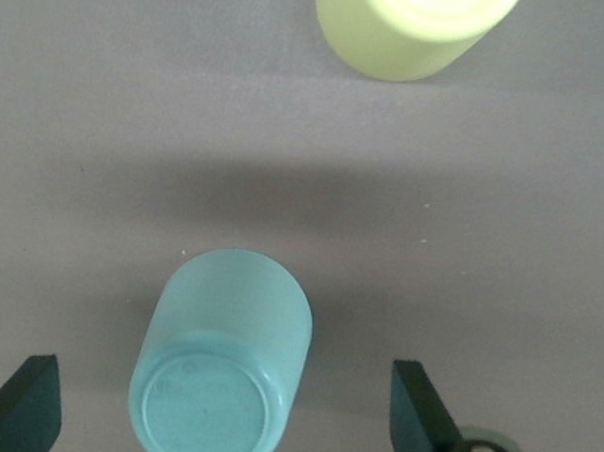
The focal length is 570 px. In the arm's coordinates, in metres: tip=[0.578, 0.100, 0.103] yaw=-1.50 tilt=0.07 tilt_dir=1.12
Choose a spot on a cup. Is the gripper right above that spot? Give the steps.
Cup: at (221, 378)
Spot straight below the gripper: (242, 327)
Error right in the picture ≈ -0.006 m
Error up in the picture ≈ -0.013 m
Picture right, in the arm's axes = (cos(yaw), sin(yaw)) = (cos(-1.50), sin(-1.50)) = (0.071, -0.997)
Picture up, in the arm's axes = (-sin(yaw), cos(yaw)) = (0.997, 0.071)
Move = error right × picture right + error up × picture up = -0.006 × (0.071, -0.997) + (-0.013) × (0.997, 0.071) = (-0.013, 0.005) m
New position = tip + move = (0.578, 0.100) + (-0.013, 0.005) = (0.565, 0.105) m
Length of the move = √((-0.013)² + 0.005²) = 0.014 m
Lined up (within 0.02 m)? 0.014 < 0.02, so yes
